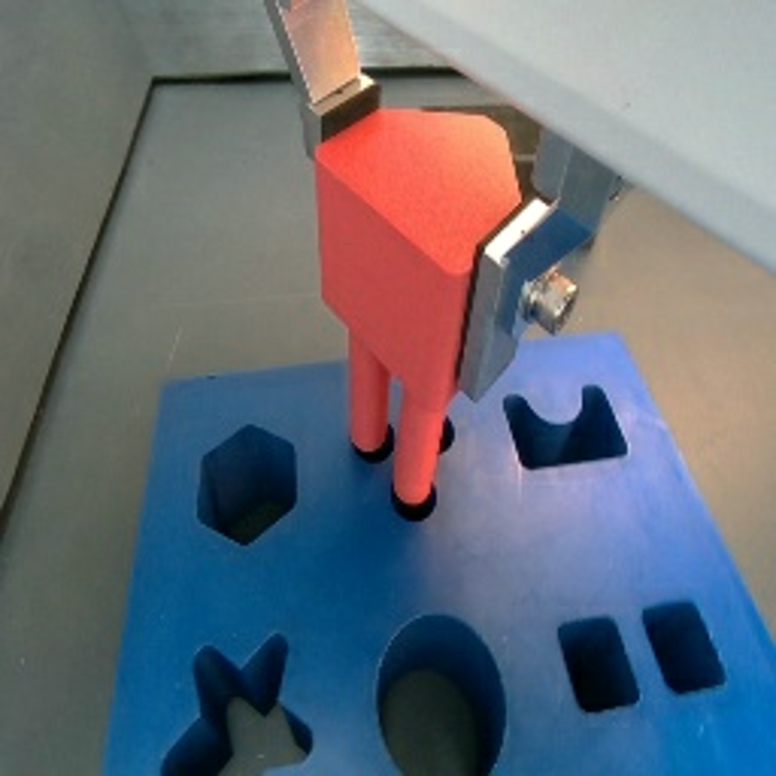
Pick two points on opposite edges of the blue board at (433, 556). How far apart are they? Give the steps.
Actual size ≈ 22.8 cm
Opposite edges: (137, 556), (725, 556)
Size in the image = 725 − 137 = 588 px
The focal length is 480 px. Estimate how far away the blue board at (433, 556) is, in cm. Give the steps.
Distance = focal length × actual size / size in the image = 480 × 22.8 / 588 = 18.6 cm
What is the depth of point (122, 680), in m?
0.157
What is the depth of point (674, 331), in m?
0.320
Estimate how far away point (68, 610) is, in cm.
21.7
